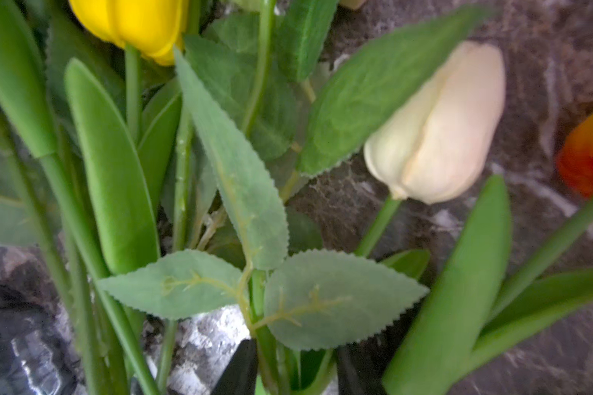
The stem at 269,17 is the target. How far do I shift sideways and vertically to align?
0.9 cm to the left; 10.3 cm up.

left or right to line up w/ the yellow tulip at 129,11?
Left.

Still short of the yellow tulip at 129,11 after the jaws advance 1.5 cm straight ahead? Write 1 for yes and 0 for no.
1

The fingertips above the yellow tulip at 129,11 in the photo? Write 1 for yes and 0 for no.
0.

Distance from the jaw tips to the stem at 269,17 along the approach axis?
3.9 cm.

